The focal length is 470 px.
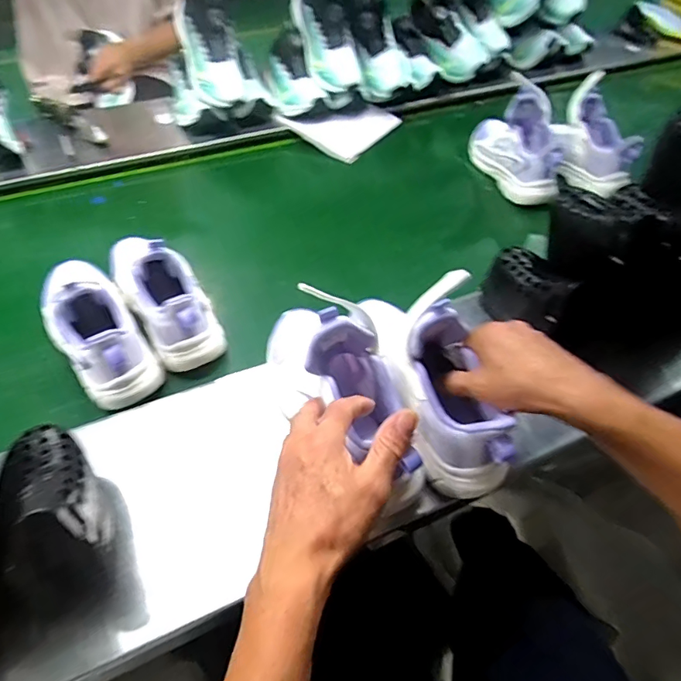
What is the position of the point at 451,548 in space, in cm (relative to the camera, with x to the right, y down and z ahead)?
(22.7, 42.5, 96.9)

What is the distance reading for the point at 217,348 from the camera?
0.587 meters

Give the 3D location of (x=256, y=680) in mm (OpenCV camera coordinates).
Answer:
(-45, 183, 255)

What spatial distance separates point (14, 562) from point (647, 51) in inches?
68.33

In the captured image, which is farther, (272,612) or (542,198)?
(542,198)

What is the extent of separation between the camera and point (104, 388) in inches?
20.62

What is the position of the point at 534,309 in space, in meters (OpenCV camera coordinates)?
(0.220, -0.035, 0.538)

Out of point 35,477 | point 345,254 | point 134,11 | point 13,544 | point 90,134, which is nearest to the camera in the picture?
point 13,544

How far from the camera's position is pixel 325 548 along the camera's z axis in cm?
29.4

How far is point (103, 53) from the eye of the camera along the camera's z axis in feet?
3.482

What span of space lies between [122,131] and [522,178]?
3.327 ft

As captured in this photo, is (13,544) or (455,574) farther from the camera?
(455,574)

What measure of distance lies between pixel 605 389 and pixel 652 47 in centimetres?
141.6

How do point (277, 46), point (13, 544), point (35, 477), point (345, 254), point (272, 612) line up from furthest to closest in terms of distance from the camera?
point (277, 46) > point (345, 254) > point (35, 477) > point (13, 544) > point (272, 612)

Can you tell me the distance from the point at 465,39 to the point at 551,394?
0.916 m

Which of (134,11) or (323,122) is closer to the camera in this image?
(323,122)

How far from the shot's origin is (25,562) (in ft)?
1.143

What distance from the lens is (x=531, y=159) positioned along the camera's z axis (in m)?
0.760

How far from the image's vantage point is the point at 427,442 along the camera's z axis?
452mm

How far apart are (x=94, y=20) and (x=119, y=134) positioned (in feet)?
0.805

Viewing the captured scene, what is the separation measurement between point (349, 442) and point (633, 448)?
0.216m

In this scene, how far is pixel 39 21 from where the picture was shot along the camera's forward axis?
1086 millimetres

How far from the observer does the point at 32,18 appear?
1.081 metres
